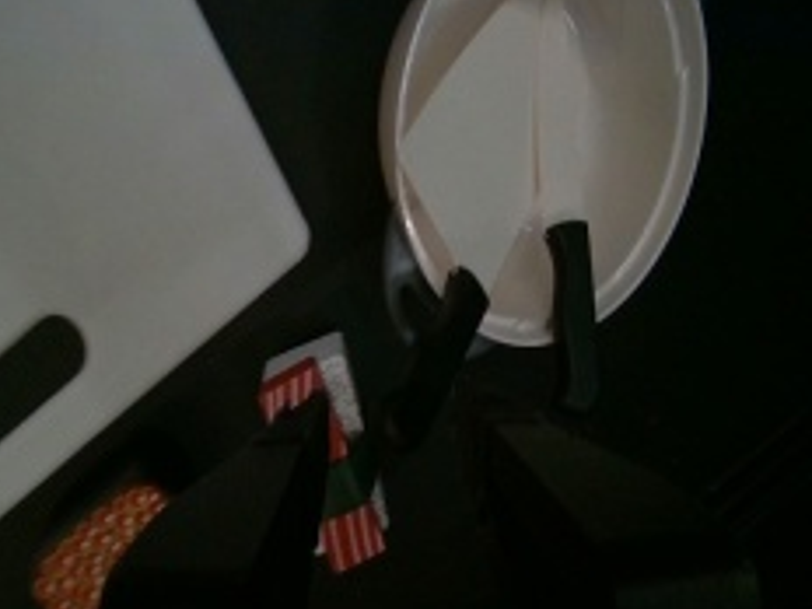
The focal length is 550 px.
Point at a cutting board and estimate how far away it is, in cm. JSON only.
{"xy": [89, 155], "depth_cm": 20.7}
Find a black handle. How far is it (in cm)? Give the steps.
Pixel: (572, 246)
Endpoints: (556, 318), (594, 315)
Apparent span = √((594 − 556)² + (318 − 315)²) = 38 px
Physical span ≈ 1.7 cm
Distance = focal length × physical span / apparent span = 550 × 1.7 / 38 = 24.6 cm
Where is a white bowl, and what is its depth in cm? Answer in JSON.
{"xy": [631, 5], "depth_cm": 22.0}
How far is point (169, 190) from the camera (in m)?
0.216
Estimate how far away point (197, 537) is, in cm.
8.0
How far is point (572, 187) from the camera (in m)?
0.243
